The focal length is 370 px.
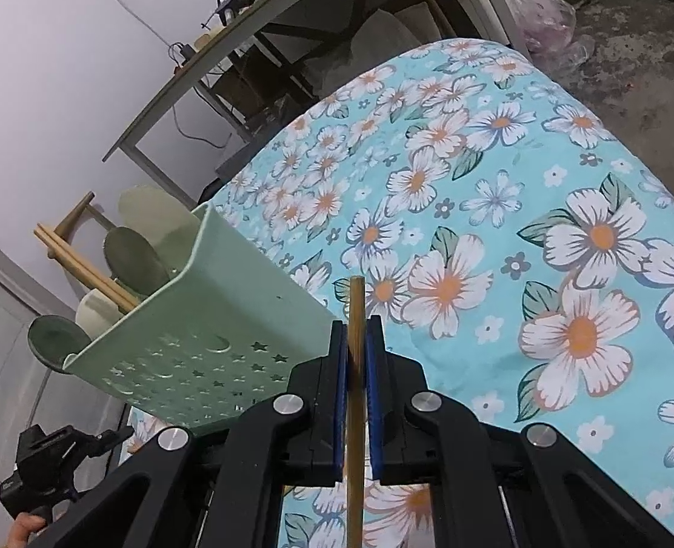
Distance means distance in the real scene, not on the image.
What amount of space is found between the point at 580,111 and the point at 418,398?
11.88 inches

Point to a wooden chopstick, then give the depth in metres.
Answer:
(355, 446), 0.115 metres

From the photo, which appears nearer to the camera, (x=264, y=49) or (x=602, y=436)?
(x=602, y=436)

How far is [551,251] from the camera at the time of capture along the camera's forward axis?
19.7 centimetres

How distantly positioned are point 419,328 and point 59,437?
361 mm

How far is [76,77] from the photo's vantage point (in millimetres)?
1376

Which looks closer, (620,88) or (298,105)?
(620,88)

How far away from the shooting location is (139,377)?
22.4 cm

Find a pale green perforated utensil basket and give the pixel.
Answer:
[188,325]

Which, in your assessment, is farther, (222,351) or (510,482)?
(222,351)

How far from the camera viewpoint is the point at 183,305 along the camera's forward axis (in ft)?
0.545

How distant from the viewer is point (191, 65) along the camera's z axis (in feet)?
2.469

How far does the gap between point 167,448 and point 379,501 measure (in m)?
0.156

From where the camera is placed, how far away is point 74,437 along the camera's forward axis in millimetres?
285

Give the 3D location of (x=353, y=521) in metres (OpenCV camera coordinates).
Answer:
(0.005, 0.087, 0.109)

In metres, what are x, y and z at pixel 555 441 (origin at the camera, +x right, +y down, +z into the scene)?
(0.045, 0.036, 0.063)

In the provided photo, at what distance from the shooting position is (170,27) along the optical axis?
1823mm

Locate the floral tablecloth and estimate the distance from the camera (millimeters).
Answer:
(568, 264), 185 millimeters

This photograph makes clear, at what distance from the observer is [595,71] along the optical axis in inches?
35.83

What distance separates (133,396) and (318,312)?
0.541 feet
